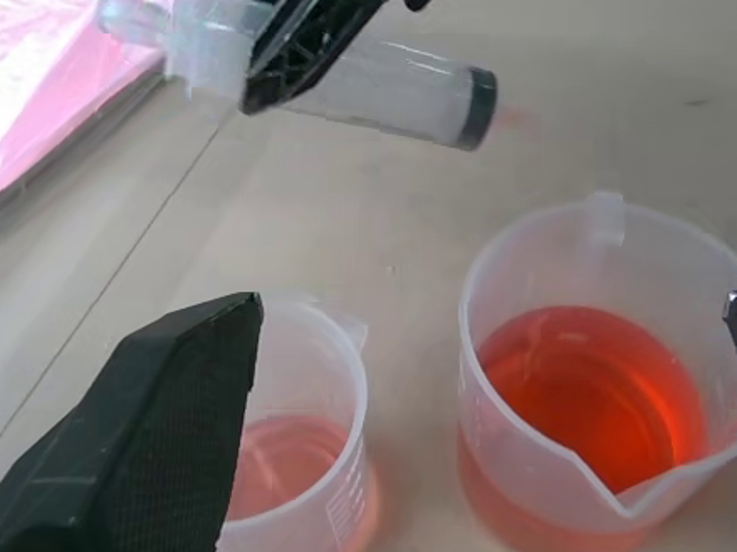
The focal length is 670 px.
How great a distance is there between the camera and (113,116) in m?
0.401

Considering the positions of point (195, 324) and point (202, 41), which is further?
point (202, 41)

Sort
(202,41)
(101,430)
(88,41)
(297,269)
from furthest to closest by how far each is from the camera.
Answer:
1. (88,41)
2. (297,269)
3. (202,41)
4. (101,430)

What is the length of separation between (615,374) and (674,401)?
0.078 ft

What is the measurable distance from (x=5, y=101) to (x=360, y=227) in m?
0.206

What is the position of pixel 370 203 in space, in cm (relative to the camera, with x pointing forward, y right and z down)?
(34.9, 0.2, -3.8)

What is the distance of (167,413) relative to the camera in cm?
6.9

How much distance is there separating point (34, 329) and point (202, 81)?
143mm

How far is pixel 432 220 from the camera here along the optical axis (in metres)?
0.336

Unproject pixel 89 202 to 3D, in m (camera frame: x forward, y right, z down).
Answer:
(0.362, -0.145, -0.039)

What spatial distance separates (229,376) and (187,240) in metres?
0.268

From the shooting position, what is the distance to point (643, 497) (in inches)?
6.85

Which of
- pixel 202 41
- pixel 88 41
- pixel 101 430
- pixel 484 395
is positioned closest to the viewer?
pixel 101 430

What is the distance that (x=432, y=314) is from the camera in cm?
30.2

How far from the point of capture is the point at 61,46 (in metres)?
0.405

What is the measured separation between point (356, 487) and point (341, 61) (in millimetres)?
153

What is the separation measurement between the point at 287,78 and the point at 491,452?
14.7 cm

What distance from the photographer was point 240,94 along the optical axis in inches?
10.15

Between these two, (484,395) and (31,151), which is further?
(31,151)

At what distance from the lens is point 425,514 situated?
0.249 metres

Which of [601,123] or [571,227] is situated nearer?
[571,227]

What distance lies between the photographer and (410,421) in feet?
0.893

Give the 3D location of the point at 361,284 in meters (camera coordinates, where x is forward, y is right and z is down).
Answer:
(0.317, -0.002, 0.004)
